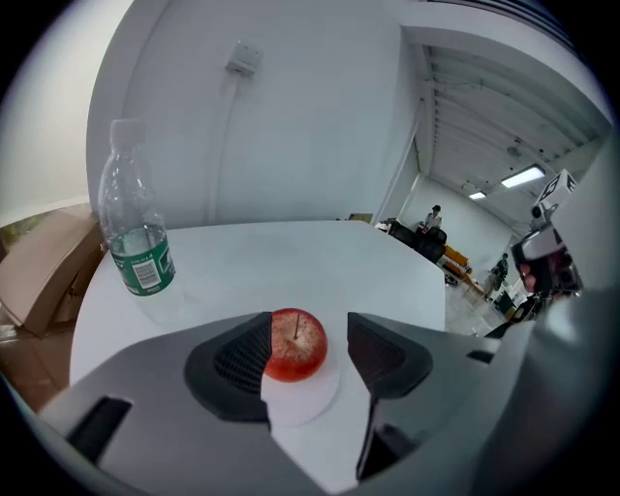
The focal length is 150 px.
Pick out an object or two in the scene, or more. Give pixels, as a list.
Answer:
- small white round plate [305, 400]

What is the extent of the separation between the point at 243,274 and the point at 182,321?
133 mm

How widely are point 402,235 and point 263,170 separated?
2301mm

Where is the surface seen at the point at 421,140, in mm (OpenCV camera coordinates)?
(2318, -2212, 2213)

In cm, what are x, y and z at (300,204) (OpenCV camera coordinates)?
(-5.0, -20.9, 71.2)

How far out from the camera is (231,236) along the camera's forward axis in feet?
1.16

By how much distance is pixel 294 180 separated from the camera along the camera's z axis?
0.60 meters

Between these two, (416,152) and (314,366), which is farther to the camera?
(416,152)

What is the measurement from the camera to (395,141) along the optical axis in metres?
1.17

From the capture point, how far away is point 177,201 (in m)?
0.32

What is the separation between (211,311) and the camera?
180mm

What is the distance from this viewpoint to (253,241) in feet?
1.20

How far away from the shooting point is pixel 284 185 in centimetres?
57.8

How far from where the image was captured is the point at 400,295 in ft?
1.14

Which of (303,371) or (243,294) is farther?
(243,294)

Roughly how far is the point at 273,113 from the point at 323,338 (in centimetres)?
60.0

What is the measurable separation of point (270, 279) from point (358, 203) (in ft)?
3.83

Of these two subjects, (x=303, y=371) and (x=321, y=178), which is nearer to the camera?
(x=303, y=371)
